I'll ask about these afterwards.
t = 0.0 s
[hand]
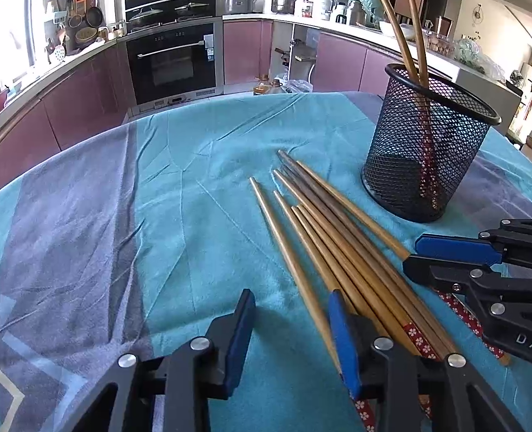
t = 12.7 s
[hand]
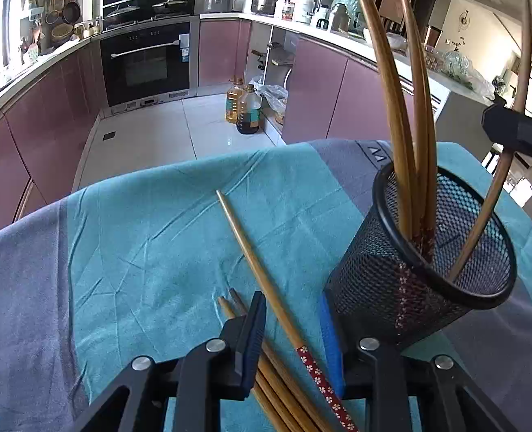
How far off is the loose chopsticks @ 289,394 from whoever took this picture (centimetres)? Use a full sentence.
The loose chopsticks @ 289,394 lie at roughly 11.6cm from the camera.
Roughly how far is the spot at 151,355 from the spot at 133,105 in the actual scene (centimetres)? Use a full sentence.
The direct distance between the spot at 151,355 and the spot at 133,105 works out to 230.7cm.
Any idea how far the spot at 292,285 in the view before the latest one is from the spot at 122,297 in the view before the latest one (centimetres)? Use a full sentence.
The vector from the spot at 292,285 in the view before the latest one to the spot at 122,297 in the view before the latest one has a length of 10.0cm.
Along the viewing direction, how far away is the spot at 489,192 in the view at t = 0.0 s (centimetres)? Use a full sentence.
The photo places the spot at 489,192 in the view at t = 0.0 s at a depth of 19.3cm.
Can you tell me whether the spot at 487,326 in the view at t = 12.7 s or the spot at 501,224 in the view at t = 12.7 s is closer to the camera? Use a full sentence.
The nearer to the camera, of the spot at 487,326 in the view at t = 12.7 s and the spot at 501,224 in the view at t = 12.7 s, is the spot at 501,224 in the view at t = 12.7 s.
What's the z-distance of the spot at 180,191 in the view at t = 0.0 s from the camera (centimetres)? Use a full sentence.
The z-distance from the camera to the spot at 180,191 in the view at t = 0.0 s is 18.1cm.
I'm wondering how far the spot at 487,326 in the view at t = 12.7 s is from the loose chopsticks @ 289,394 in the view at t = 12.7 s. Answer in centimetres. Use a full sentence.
A straight line from the loose chopsticks @ 289,394 in the view at t = 12.7 s to the spot at 487,326 in the view at t = 12.7 s would be 18.7cm long.
